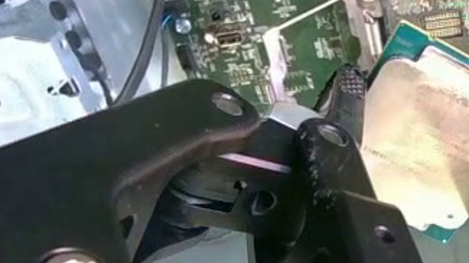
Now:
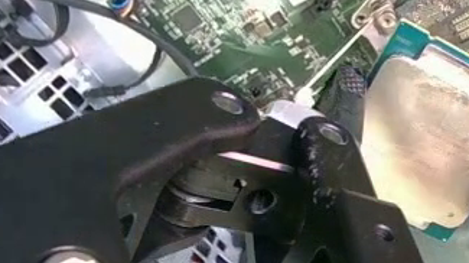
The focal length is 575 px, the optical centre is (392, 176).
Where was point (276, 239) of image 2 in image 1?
on the gripper
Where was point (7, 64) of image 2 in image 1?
out of view
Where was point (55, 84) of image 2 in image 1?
out of view
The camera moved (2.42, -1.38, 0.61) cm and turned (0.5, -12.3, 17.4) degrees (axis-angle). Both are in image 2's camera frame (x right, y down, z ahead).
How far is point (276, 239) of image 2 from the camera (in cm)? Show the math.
Match in image 1: it moves with the camera, so can't triangulate
Depth ≈ 10.9 cm
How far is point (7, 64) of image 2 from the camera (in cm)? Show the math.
Match in image 1: out of view, so can't triangulate
Depth ≈ 28.1 cm
